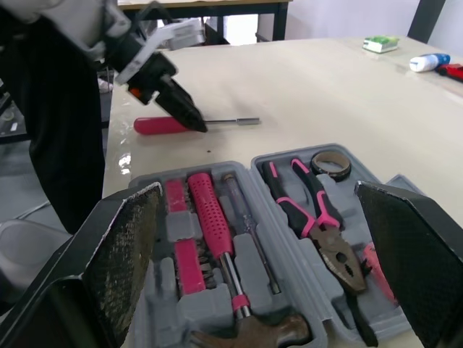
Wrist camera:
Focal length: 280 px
Which half of the photo, right or left, would you crop off to keep the dark tape roll? left
If every pixel's x is replaced by image width minus x, does the red handle then sit to the right or left of the dark tape roll? right
If the photo is trimmed a little at a time from the top, which of the red handle or the dark tape roll gets cut off first? the dark tape roll
